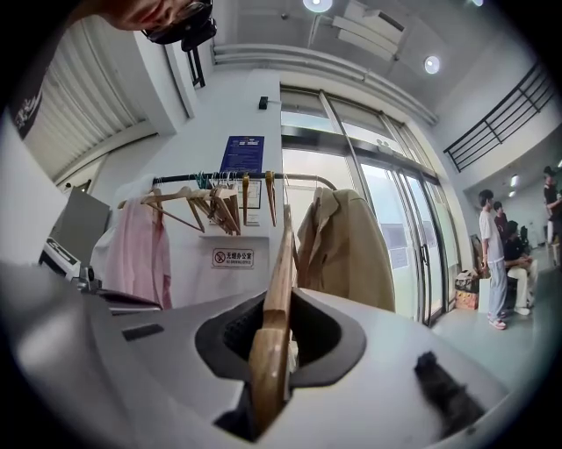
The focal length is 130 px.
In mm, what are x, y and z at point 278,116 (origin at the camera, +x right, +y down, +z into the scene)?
(-37, -1113, 1158)

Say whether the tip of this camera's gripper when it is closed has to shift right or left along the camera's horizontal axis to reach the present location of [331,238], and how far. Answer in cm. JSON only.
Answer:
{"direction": "right", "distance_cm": 15.5}

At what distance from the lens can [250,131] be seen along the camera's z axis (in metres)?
1.03

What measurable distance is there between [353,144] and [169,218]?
7.081 feet

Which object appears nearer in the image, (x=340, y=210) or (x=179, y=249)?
(x=340, y=210)

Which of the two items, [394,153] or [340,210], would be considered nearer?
[340,210]

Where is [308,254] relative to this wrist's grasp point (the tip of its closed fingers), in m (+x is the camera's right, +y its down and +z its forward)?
(0.110, 0.072, 0.401)

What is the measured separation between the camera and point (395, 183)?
152.6 centimetres

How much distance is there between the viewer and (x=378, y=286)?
0.21 metres

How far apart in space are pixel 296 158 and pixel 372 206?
1.03m

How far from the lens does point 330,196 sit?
39.8 centimetres

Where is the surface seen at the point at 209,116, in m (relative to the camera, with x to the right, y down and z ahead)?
(-0.777, -1.142, 1.078)

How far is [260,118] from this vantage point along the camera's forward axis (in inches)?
43.48

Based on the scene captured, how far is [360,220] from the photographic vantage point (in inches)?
10.42

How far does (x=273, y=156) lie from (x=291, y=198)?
1.395ft

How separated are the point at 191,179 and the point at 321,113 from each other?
9.216 feet

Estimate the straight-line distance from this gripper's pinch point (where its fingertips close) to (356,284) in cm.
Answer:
20.7

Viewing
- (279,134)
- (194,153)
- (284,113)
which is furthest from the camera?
(284,113)

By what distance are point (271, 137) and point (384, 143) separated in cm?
188.5

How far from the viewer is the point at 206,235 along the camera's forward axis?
0.74 metres

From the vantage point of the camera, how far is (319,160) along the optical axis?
4.961ft

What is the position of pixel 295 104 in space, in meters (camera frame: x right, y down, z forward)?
(0.262, -2.371, 2.125)

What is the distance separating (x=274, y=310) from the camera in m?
0.07

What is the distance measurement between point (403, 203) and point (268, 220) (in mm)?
1862

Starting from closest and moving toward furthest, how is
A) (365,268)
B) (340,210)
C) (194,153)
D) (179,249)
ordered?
(365,268), (340,210), (179,249), (194,153)

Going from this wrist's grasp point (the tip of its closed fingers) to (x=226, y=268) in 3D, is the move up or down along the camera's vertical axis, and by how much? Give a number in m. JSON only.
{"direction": "down", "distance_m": 0.218}

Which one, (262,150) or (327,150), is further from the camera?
(327,150)
